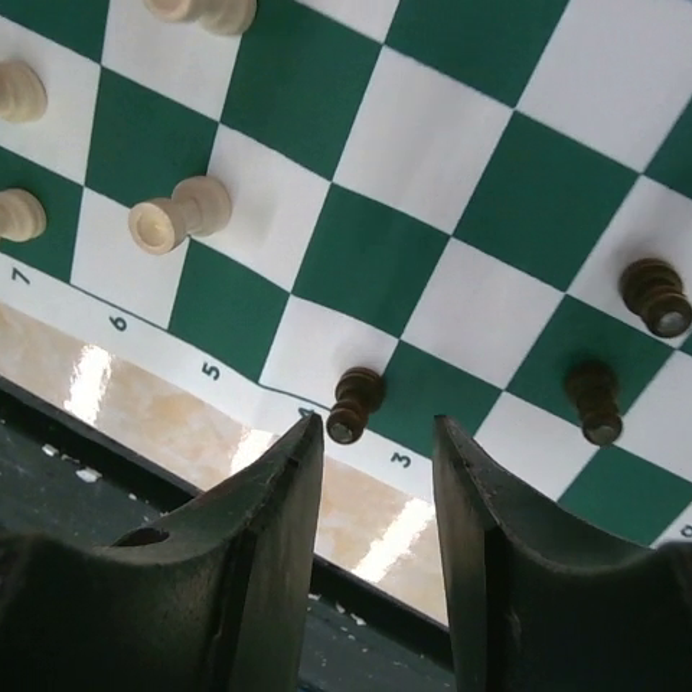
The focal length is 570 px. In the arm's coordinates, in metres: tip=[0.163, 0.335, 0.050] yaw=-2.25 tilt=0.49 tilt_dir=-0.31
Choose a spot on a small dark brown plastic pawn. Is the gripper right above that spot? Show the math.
Small dark brown plastic pawn: pixel (358, 392)
Where the gripper would land: (402, 365)
Error right in the image ≈ -0.012 m
Error up in the image ≈ -0.006 m
Image right, in the arm's axes = (cos(yaw), sin(yaw)) = (cos(-2.25), sin(-2.25)) = (-0.628, -0.778)
Image up, in the arm's axes = (-sin(yaw), cos(yaw)) = (0.778, -0.628)
Move = error right × image right + error up × image up = -0.012 × (-0.628, -0.778) + (-0.006) × (0.778, -0.628) = (0.003, 0.013) m
Goal = tip + move = (0.163, 0.335) + (0.003, 0.013) = (0.166, 0.348) m
Distance to move = √(0.003² + 0.013²) = 0.013 m
Lined up (within 0.02 m)? 0.013 < 0.02, so yes
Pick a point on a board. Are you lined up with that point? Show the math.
Board: pixel (447, 172)
Where the gripper would land: (402, 365)
Error right in the image ≈ 0.012 m
Error up in the image ≈ 0.061 m
Image right, in the arm's axes = (cos(yaw), sin(yaw)) = (cos(-2.25), sin(-2.25)) = (-0.628, -0.778)
Image up, in the arm's axes = (-sin(yaw), cos(yaw)) = (0.778, -0.628)
Move = error right × image right + error up × image up = 0.012 × (-0.628, -0.778) + 0.061 × (0.778, -0.628) = (0.040, -0.048) m
Goal = tip + move = (0.163, 0.335) + (0.040, -0.048) = (0.203, 0.287) m
Distance to move = √(0.040² + (-0.048)²) = 0.062 m
Lined up (within 0.02 m)? 0.062 ≥ 0.02, so no
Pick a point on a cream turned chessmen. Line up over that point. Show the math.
Cream turned chessmen: pixel (9, 92)
Where the gripper would land: (402, 365)
Error right in the image ≈ -0.110 m
Error up in the image ≈ 0.081 m
Image right, in the arm's axes = (cos(yaw), sin(yaw)) = (cos(-2.25), sin(-2.25)) = (-0.628, -0.778)
Image up, in the arm's axes = (-sin(yaw), cos(yaw)) = (0.778, -0.628)
Move = error right × image right + error up × image up = -0.110 × (-0.628, -0.778) + 0.081 × (0.778, -0.628) = (0.132, 0.035) m
Goal = tip + move = (0.163, 0.335) + (0.132, 0.035) = (0.295, 0.370) m
Distance to move = √(0.132² + 0.035²) = 0.137 m
Lined up before moving (within 0.02 m)? 0.137 ≥ 0.02, so no
